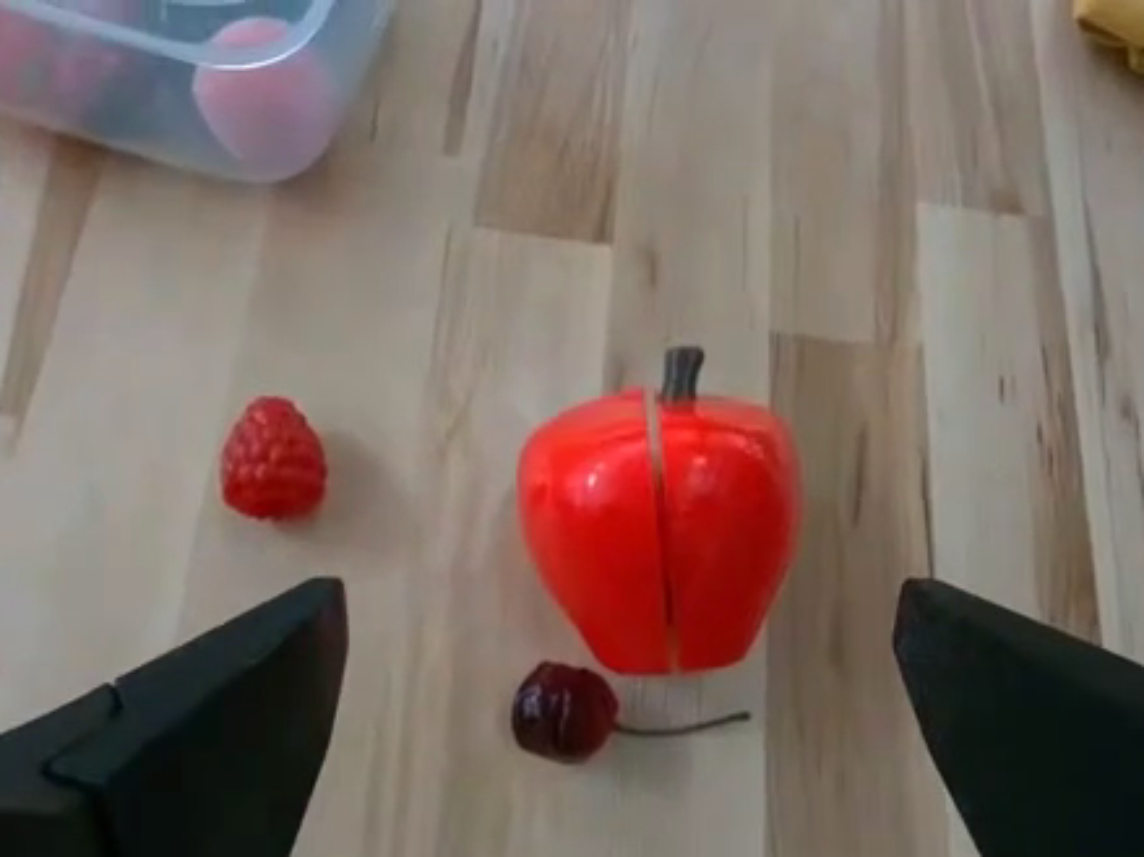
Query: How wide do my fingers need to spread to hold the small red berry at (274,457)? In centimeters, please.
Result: 2.2
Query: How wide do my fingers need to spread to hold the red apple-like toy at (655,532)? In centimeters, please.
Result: 5.6
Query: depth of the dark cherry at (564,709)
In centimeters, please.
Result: 17.3
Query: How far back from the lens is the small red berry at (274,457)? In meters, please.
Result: 0.179
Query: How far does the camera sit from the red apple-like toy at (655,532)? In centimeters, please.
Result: 15.6
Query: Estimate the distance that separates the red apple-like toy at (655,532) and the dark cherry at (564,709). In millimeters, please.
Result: 45
